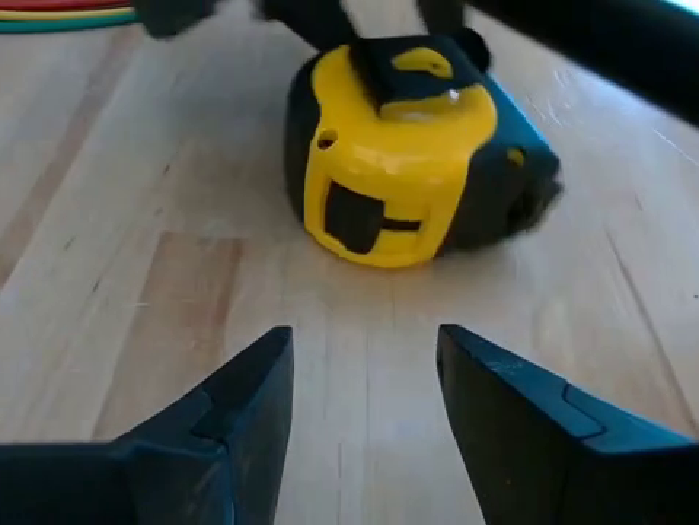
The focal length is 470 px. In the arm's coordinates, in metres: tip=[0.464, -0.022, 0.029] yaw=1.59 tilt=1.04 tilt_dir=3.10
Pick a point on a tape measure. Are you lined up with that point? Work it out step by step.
Tape measure: pixel (404, 152)
Going straight down, the gripper lands at: (349, 408)
Offset right in the image ~ 0.012 m
Offset up in the image ~ 0.061 m
Image right, in the arm's axes = (cos(yaw), sin(yaw)) = (cos(1.59), sin(1.59)) = (-0.019, 1.000)
Image up, in the arm's axes = (-sin(yaw), cos(yaw)) = (-1.000, -0.019)
Move = offset right * image right + offset up * image up = 0.012 * (-0.019, 1.000) + 0.061 * (-1.000, -0.019) = (-0.061, 0.011) m
Goal = tip + move = (0.464, -0.022) + (-0.061, 0.011) = (0.403, -0.011) m
Length of the move = sqrt((-0.061)**2 + 0.011**2) = 0.062 m
Lined up (within 0.02 m)? 0.062 >= 0.02, so no
